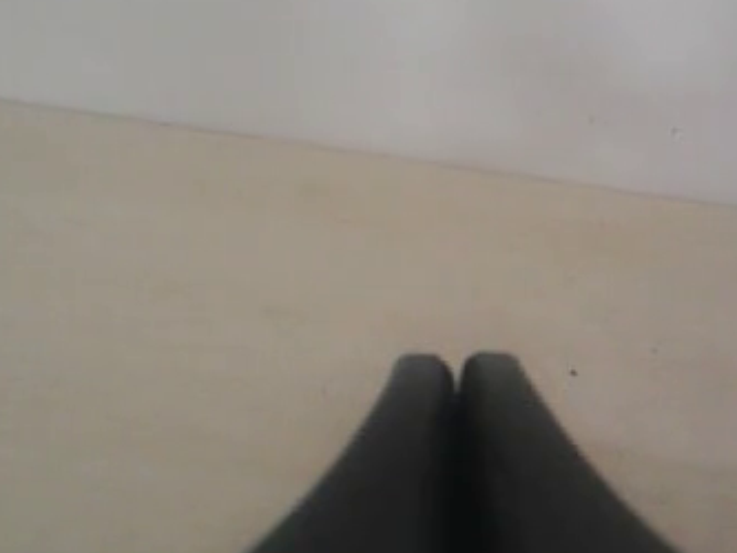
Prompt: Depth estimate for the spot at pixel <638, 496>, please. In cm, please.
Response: 37.0 centimetres

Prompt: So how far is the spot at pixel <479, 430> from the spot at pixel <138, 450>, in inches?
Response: 11.6 inches

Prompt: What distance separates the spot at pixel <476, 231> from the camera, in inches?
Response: 20.9 inches

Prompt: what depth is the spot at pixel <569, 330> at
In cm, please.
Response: 45.8 centimetres

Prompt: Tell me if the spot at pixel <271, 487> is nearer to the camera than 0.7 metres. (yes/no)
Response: yes

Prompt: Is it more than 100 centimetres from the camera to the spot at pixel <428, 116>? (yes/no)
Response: no

